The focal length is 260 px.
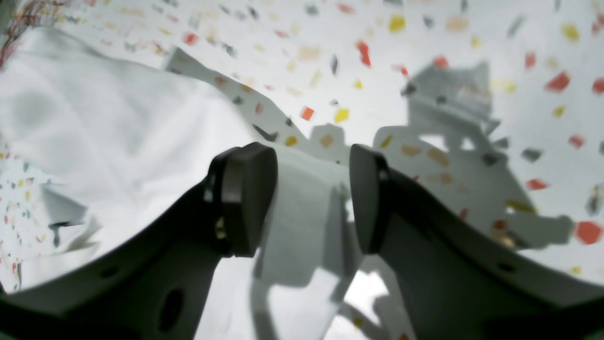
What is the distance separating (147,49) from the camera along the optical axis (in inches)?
10.40

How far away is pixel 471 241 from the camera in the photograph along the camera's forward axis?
0.196ft

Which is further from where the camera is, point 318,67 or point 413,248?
point 318,67

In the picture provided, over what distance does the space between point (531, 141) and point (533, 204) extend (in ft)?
0.118

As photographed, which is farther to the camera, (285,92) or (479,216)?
(285,92)

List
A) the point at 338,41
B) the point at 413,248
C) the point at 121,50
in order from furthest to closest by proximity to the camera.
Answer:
1. the point at 121,50
2. the point at 338,41
3. the point at 413,248

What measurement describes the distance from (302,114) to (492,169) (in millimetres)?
132

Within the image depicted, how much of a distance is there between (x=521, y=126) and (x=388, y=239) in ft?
0.417

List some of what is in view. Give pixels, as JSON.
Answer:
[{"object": "T-shirt", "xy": [302, 208]}]

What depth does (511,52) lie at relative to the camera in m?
0.154

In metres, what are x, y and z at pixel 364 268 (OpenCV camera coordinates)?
(0.042, 0.066, 0.173)

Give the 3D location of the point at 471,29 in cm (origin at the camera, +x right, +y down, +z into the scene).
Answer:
(10.8, -9.0, 16.3)

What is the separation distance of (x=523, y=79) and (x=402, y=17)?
0.279 feet

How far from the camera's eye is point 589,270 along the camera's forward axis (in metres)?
0.125

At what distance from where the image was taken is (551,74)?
14.5cm

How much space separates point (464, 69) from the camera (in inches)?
6.46

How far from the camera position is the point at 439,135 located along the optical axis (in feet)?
0.546

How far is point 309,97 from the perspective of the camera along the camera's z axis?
0.667ft
